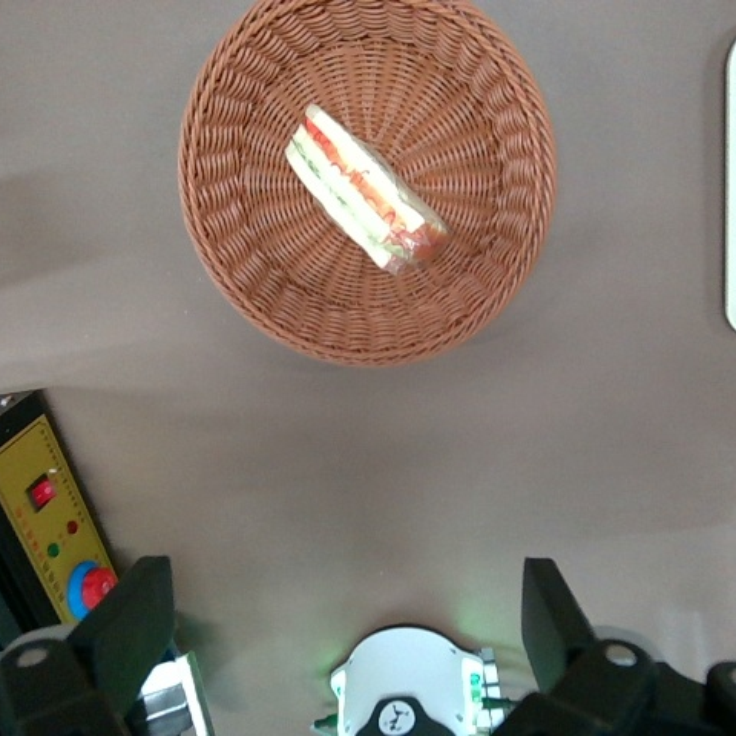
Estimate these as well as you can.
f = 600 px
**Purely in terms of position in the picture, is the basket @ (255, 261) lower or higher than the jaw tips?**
higher

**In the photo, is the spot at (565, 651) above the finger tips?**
no

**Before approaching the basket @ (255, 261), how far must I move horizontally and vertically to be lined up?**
11.0 centimeters to the left, then 9.2 centimeters up

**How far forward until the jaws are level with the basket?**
38.0 centimeters

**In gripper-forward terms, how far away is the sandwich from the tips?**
28.5 centimeters

